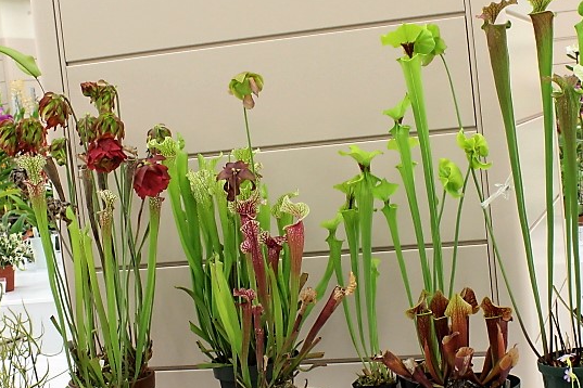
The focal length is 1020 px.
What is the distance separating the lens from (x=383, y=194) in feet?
5.33

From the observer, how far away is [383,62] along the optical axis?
1.82 m

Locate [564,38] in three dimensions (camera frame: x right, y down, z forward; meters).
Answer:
(2.41, -1.37, 9.13)

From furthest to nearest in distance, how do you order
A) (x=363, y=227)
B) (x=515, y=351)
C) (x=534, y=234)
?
(x=534, y=234) → (x=363, y=227) → (x=515, y=351)

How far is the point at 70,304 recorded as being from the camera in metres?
1.71

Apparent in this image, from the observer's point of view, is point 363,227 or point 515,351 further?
point 363,227

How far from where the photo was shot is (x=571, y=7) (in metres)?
9.43

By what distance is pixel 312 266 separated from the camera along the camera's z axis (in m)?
1.88

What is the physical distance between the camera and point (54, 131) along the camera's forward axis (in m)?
1.99

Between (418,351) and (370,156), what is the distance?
1.48 ft

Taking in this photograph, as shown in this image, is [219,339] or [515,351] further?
[219,339]

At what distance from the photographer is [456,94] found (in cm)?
180

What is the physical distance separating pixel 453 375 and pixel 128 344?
558 millimetres

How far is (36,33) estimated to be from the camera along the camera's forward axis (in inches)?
78.4

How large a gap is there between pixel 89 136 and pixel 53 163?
0.65 ft

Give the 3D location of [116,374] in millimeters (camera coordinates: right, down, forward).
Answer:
(-284, 294, 1638)

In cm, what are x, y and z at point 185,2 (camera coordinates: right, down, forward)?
(-20, -35, 190)

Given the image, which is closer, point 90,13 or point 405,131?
point 405,131

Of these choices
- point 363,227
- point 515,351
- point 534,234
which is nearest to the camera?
point 515,351

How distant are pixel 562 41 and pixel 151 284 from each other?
7.90 metres

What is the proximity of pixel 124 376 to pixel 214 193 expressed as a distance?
346 mm

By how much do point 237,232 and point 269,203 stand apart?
0.48 feet

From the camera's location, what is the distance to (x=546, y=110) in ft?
4.98
